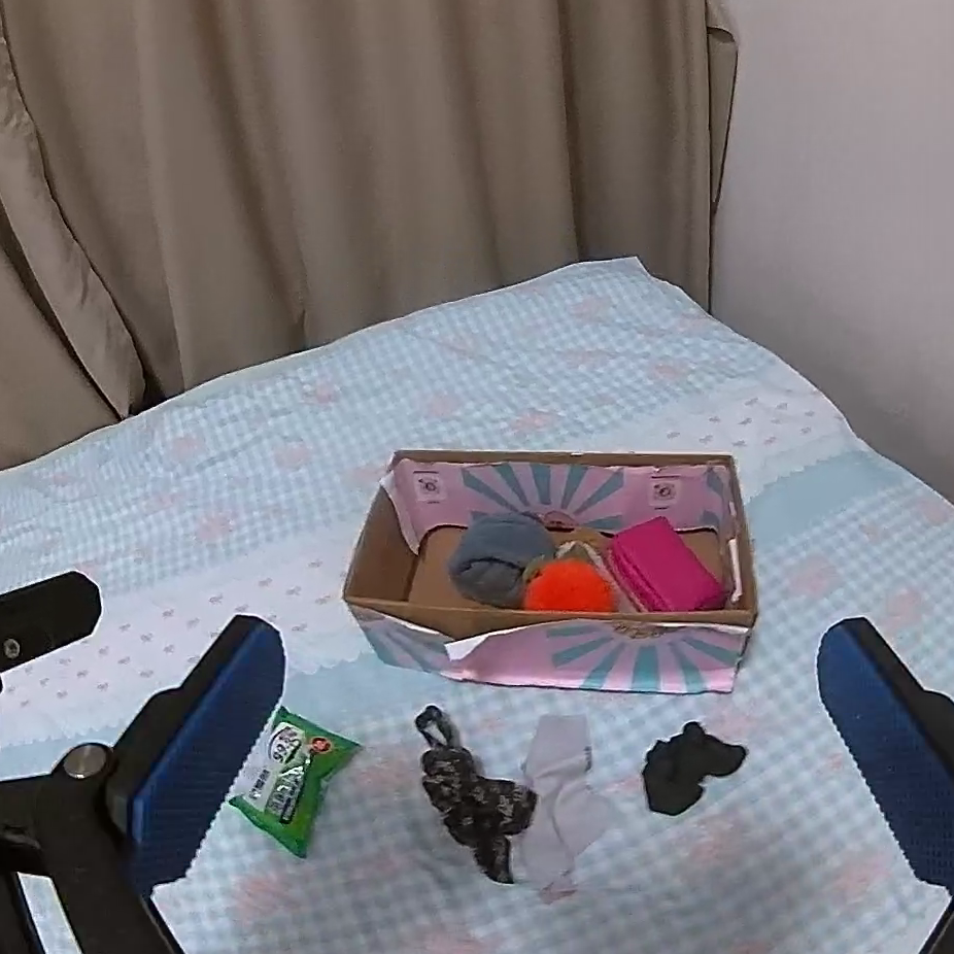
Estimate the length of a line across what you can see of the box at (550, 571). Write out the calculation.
Physical size ≈ 20.2 cm
Edges: (549, 686), (552, 453)
Apparent size = √((552 - 549)² + (686 - 453)²) = 233 px
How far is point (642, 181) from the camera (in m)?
1.06
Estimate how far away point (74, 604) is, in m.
0.13
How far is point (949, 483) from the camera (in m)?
0.74
